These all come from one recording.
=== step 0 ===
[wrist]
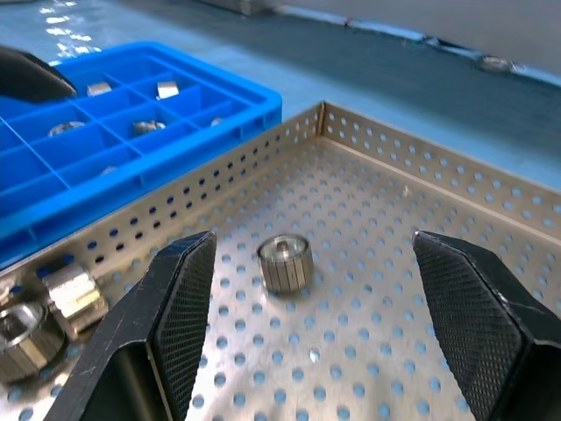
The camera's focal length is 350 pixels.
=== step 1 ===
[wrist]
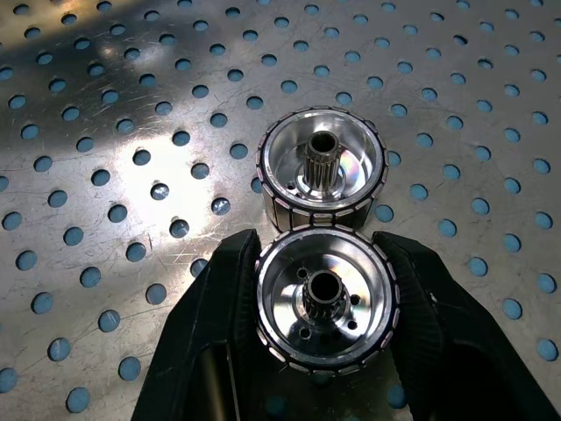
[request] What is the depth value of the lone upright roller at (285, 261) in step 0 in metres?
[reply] 0.214
